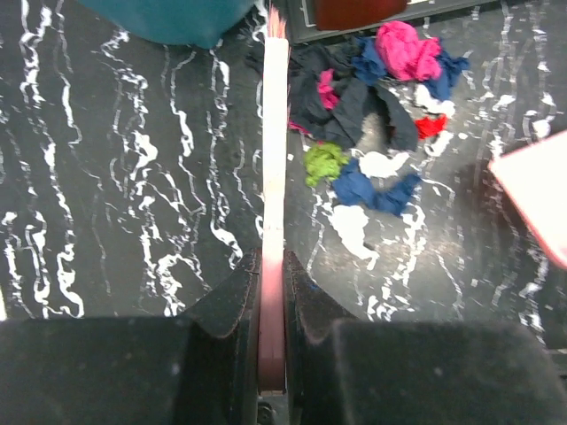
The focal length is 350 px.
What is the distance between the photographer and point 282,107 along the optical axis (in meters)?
0.142

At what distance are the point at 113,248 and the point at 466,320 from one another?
17.12 inches

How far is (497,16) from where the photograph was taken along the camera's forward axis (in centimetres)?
35.6

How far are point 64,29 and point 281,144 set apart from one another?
1.354ft

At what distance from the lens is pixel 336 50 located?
1.237 ft

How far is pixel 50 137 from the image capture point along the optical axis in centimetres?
42.5

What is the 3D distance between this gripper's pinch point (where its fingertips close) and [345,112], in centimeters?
23.5

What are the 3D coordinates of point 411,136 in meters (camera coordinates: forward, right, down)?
(0.351, 0.137, -0.080)

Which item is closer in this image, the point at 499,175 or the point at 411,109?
the point at 499,175

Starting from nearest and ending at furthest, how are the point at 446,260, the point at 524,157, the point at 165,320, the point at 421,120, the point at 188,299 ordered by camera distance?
1. the point at 165,320
2. the point at 524,157
3. the point at 421,120
4. the point at 446,260
5. the point at 188,299

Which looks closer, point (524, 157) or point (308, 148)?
point (524, 157)

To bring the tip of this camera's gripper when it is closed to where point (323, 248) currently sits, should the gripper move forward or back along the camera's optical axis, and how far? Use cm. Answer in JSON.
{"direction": "forward", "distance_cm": 25.8}

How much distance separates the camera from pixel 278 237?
135mm

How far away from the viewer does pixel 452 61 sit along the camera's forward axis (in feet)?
1.154

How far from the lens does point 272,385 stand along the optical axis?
10.6cm

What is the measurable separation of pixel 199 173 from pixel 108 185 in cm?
11.8

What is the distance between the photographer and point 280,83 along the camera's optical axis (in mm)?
143

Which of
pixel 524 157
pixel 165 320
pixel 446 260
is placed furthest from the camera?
pixel 446 260

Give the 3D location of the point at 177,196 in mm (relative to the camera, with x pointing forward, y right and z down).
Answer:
(418, -120, -23)

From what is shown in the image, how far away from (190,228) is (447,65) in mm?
335

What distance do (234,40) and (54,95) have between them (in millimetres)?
231

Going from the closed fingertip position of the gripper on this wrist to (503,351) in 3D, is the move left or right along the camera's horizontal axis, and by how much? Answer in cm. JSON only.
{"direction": "right", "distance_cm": 2.3}

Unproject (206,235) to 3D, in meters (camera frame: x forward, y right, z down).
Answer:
(0.420, -0.085, 0.024)

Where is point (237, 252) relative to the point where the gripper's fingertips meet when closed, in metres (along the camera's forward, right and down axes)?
(0.270, -0.045, 0.027)

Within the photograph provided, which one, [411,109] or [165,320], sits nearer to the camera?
[165,320]

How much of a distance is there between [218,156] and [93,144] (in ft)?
0.516

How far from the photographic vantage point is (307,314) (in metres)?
0.080
